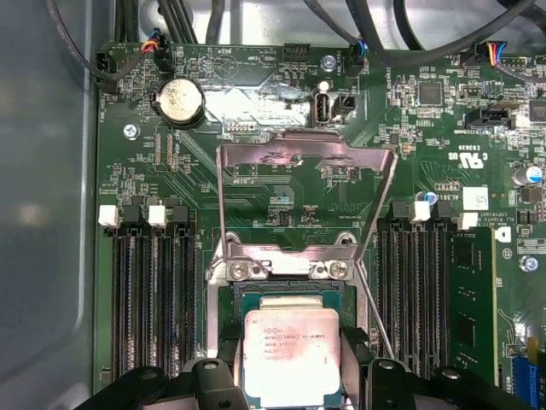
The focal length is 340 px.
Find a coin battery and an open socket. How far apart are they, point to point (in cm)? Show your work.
Coin battery: at (179, 100), depth ~ 15.7 cm
Open socket: at (266, 286), depth ~ 15.6 cm
Difference in the image plane ~ 9.5 cm
Depth difference = 15.7 - 15.6 = 0.1 cm
Straight-line distance = sqrt(difference in the image plane**2 + depth difference**2) = sqrt(9.5**2 + 0.1**2) = 9.5 cm
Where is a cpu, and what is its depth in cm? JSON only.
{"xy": [289, 359], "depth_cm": 15.0}
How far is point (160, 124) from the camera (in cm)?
16.2
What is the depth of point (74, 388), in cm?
14.4
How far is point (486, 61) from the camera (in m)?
0.169
